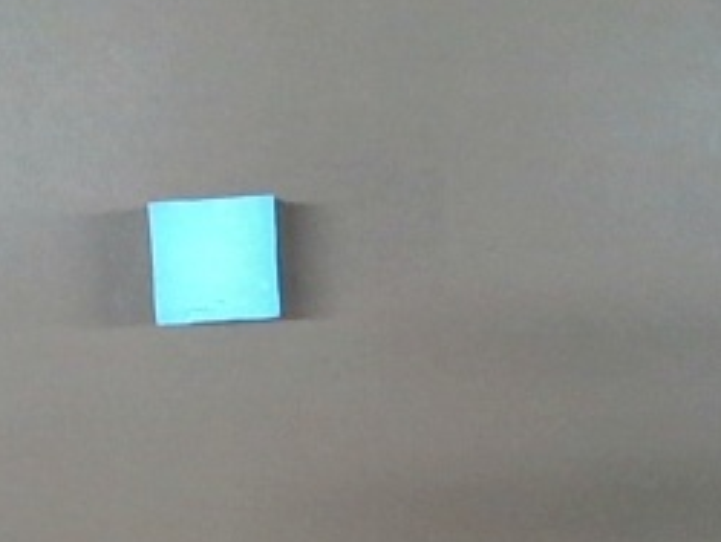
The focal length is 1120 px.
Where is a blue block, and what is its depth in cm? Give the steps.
Location: (209, 243)
Opposite edges: (153, 264), (277, 257)
Size in the image = √((277 − 153)² + (264 − 257)²) = 124 px
Actual size ≈ 6.0 cm
Distance from the camera = focal length × actual size ÷ size in the image = 1120 × 6.0 ÷ 124 = 54.2 cm
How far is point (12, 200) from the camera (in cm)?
59.6
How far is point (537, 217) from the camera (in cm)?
59.4
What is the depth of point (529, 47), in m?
0.578
